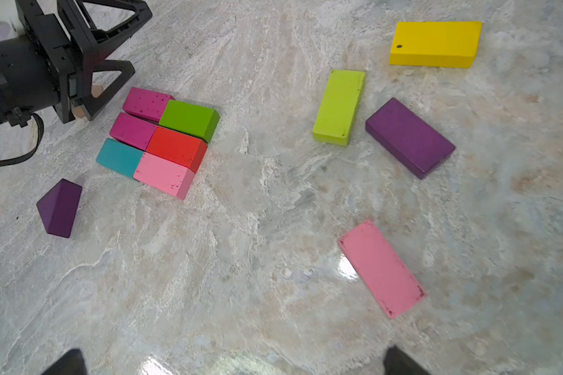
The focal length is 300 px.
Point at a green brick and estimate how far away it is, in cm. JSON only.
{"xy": [337, 109], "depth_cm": 26.0}
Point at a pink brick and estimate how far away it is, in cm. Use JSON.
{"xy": [383, 271], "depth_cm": 21.4}
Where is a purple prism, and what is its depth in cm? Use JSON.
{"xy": [398, 128], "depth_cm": 23.8}
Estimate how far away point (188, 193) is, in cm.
30.5
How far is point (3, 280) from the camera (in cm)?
35.9
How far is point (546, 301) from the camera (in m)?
0.191
